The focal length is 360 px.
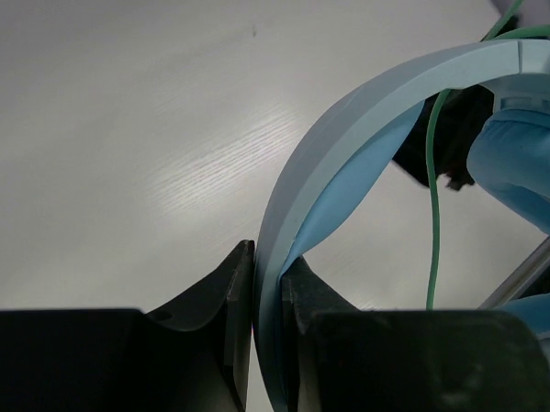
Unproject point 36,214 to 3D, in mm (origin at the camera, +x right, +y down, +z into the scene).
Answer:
(-260, 9, 393)

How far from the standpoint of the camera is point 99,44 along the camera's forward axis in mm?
450

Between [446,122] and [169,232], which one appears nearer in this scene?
[446,122]

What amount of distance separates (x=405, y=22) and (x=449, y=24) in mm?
90

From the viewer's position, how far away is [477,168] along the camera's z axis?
0.488 feet

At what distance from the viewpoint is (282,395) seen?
122 millimetres

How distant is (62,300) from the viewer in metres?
0.38

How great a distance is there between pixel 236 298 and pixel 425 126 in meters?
0.21

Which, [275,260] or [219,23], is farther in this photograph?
[219,23]

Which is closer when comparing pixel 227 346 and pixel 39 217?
pixel 227 346

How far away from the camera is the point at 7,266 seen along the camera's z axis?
0.38 meters

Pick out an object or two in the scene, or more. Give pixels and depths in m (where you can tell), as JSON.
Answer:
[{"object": "curved headband", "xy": [353, 121], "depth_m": 0.107}, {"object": "ear cup", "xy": [518, 159], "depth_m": 0.128}, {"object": "thin green cord", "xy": [434, 214]}]

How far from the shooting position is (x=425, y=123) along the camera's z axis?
0.24 m

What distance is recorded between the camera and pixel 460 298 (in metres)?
0.51

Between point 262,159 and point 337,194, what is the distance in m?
0.36

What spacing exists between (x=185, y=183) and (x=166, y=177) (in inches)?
0.94

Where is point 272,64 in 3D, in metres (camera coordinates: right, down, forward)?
(-0.004, -0.199, 0.506)

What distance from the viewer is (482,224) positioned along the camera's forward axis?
54.4cm
